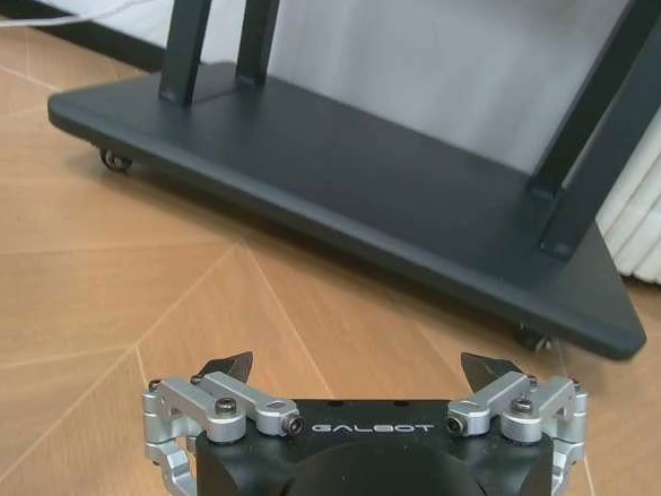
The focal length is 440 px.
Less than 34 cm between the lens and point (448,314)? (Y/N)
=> N
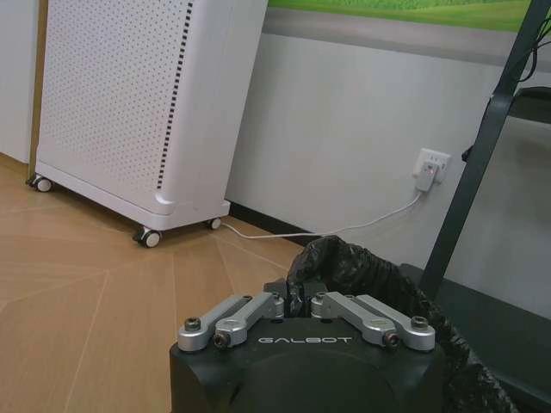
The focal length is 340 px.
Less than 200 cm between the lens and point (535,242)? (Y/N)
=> Y
